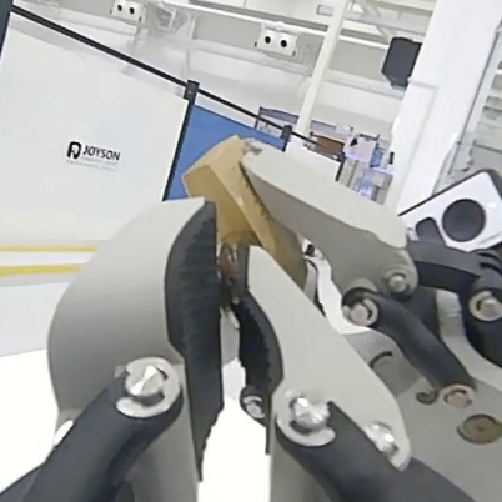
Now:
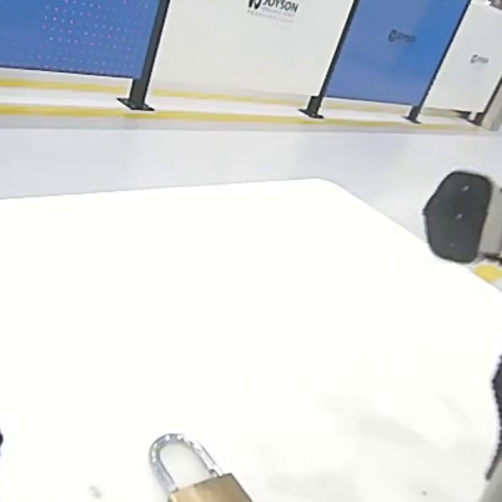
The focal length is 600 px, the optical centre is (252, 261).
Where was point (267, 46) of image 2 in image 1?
[90, 195]
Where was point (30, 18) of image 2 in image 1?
out of view
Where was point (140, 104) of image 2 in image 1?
out of view
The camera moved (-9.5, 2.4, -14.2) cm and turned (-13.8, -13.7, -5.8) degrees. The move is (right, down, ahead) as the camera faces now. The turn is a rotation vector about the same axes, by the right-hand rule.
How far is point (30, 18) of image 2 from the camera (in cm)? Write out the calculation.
Match in image 1: out of view, so can't triangulate
Estimated depth ≈ 225.7 cm
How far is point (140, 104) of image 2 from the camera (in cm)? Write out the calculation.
Match in image 1: out of view, so can't triangulate
Estimated depth ≈ 278.2 cm
